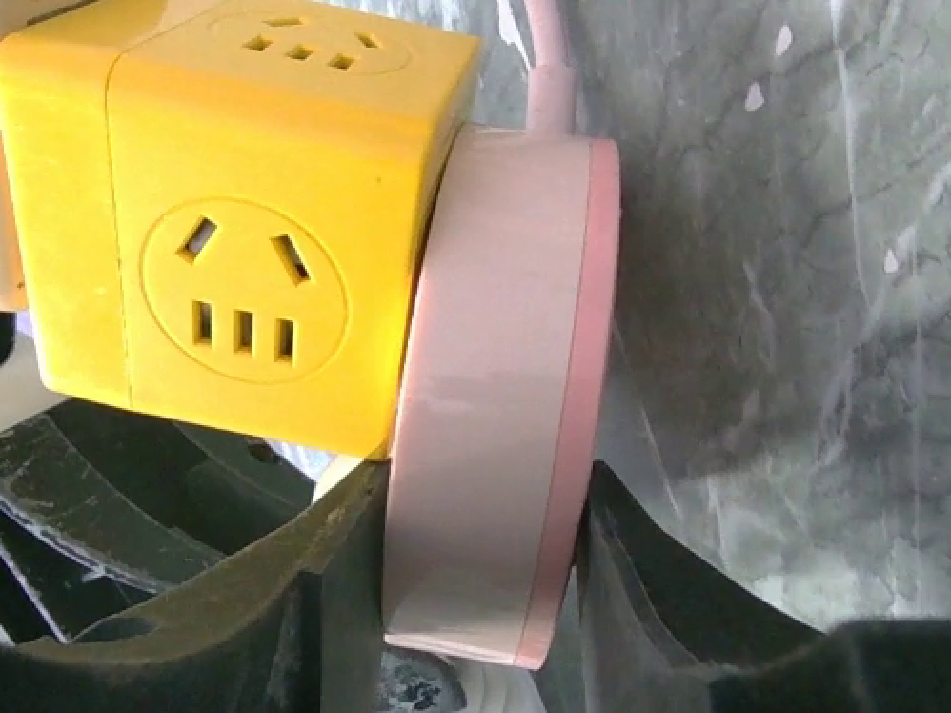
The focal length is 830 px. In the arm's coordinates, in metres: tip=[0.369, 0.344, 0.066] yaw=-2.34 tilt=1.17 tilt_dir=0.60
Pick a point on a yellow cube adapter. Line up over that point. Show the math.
Yellow cube adapter: pixel (231, 117)
Where the gripper would land: (720, 399)
Error right in the picture ≈ -0.009 m
Error up in the picture ≈ 0.068 m
Picture right, in the arm's axes = (cos(yaw), sin(yaw)) = (cos(-2.34), sin(-2.34)) = (-0.696, -0.718)
Picture up, in the arm's axes = (-sin(yaw), cos(yaw)) = (0.718, -0.696)
Move = error right × picture right + error up × picture up = -0.009 × (-0.696, -0.718) + 0.068 × (0.718, -0.696) = (0.055, -0.041) m
Goal = tip + move = (0.369, 0.344) + (0.055, -0.041) = (0.424, 0.303) m
Distance to move = √(0.055² + (-0.041)²) = 0.069 m
Lined up already (within 0.02 m)? 0.069 ≥ 0.02, so no
